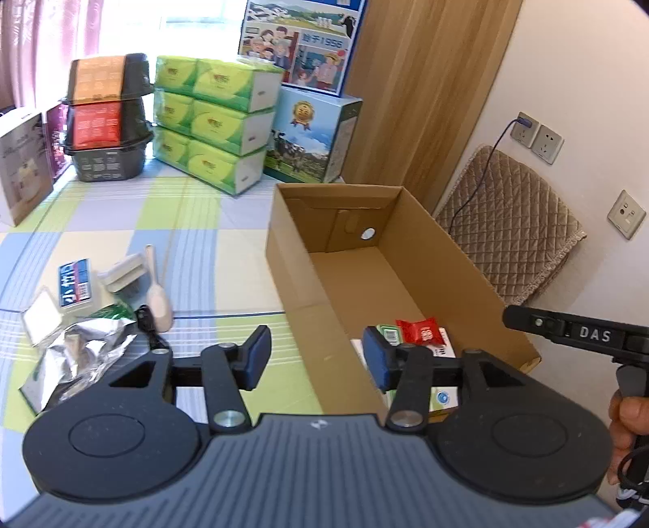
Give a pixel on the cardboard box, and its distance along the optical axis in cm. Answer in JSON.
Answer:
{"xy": [442, 260], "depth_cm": 40.2}

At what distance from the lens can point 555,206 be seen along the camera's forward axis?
55.9cm

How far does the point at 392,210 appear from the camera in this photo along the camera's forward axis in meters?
0.490

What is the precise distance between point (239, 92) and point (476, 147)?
0.755m

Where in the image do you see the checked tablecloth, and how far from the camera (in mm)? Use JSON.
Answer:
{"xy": [203, 211], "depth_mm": 507}

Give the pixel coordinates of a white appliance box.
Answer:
[22, 166]

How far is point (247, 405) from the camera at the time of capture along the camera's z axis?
11.53 inches

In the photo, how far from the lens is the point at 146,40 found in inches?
41.24

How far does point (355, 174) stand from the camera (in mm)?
831

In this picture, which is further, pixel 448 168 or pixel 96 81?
pixel 448 168

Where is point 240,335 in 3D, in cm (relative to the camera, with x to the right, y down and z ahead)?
(-9.7, 9.4, 35.7)

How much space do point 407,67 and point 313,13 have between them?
0.314m

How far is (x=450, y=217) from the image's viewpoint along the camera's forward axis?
0.869 metres

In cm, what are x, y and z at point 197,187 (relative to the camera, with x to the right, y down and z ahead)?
(-24.1, -14.1, 55.6)

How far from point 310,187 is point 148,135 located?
0.379 metres

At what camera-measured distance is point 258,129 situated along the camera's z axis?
505 millimetres

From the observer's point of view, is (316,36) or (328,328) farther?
(316,36)

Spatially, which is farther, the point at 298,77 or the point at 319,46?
the point at 298,77

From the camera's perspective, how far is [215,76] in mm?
428

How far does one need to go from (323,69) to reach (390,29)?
9.43 inches
